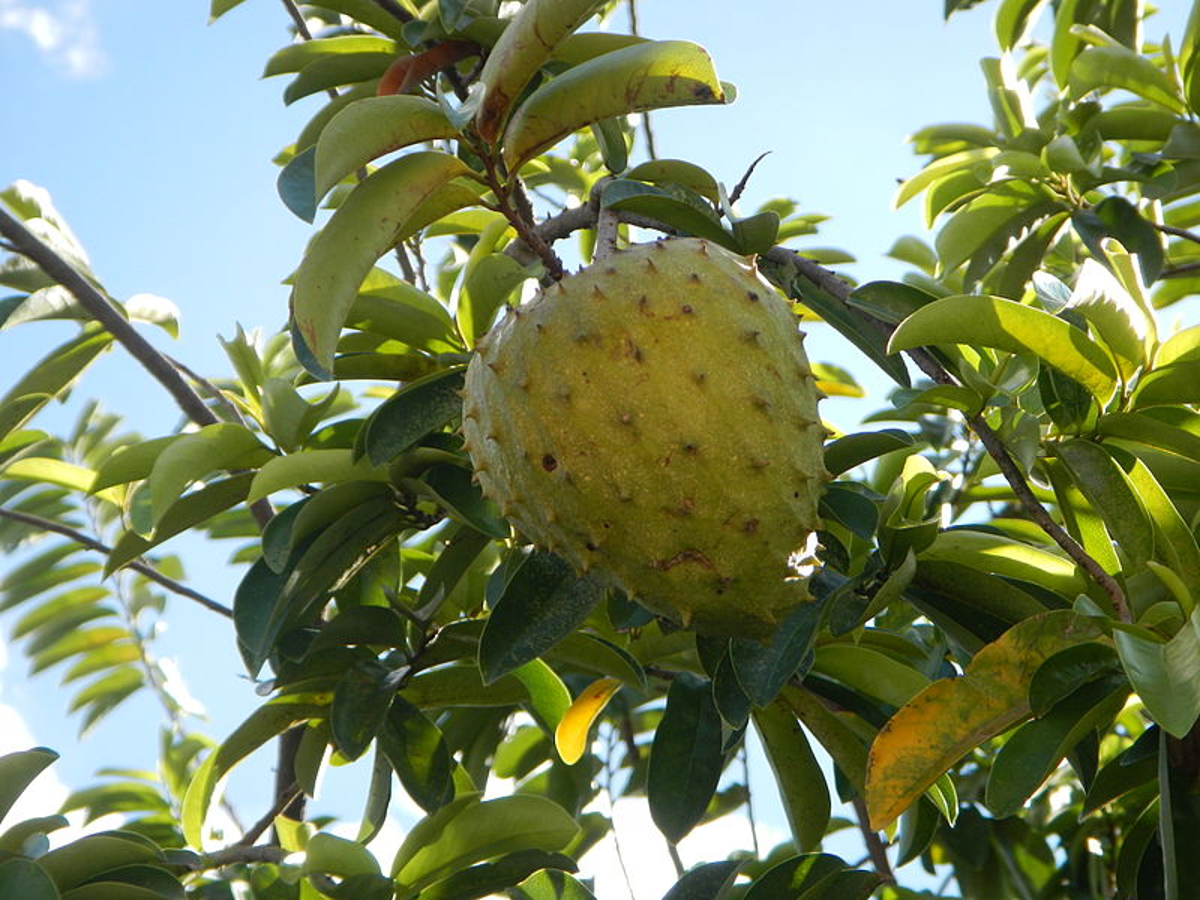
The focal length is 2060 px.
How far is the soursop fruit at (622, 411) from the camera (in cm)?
79.3
